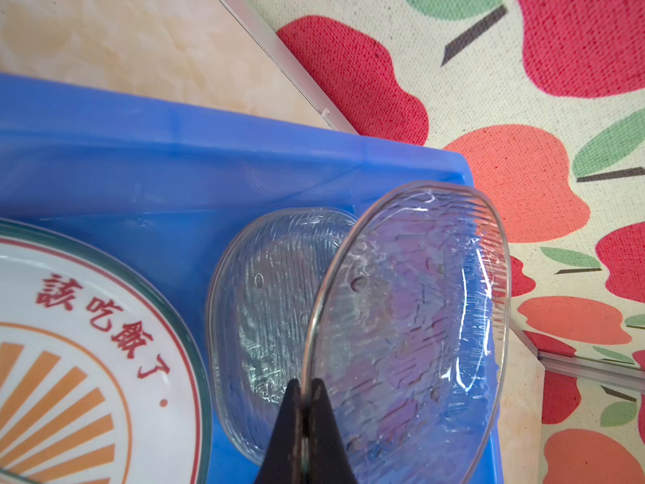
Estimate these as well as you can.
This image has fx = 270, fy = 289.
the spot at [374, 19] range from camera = 20.3 cm
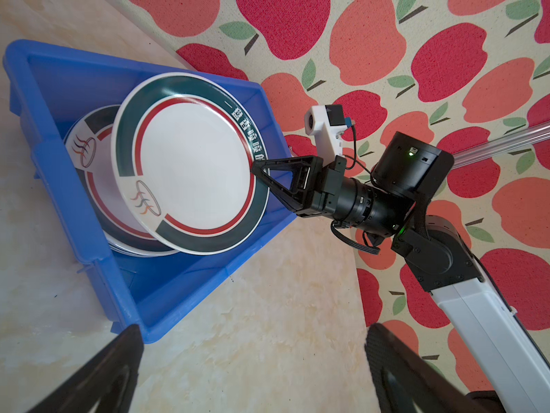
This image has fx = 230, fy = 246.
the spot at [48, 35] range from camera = 25.4 cm
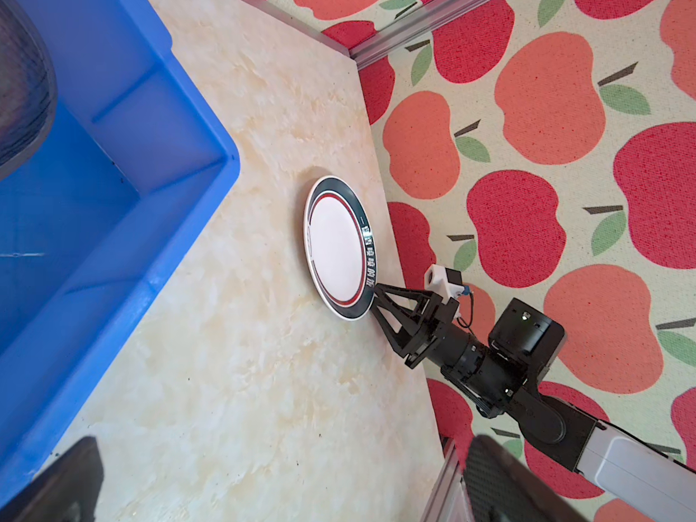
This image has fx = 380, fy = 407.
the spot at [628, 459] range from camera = 44.5 cm
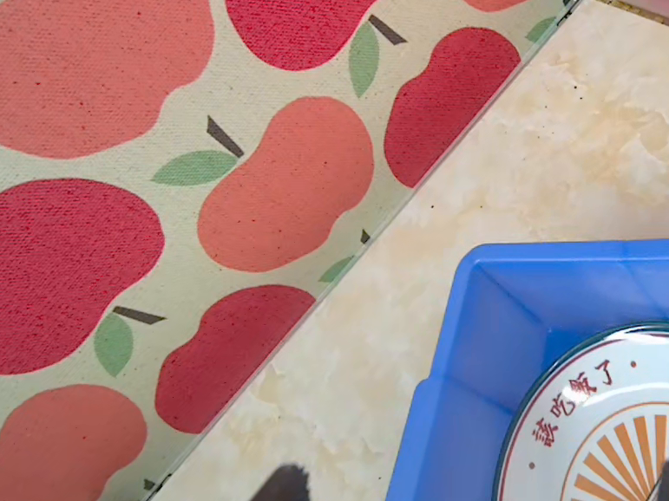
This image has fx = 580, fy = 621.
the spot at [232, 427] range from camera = 60.5 cm
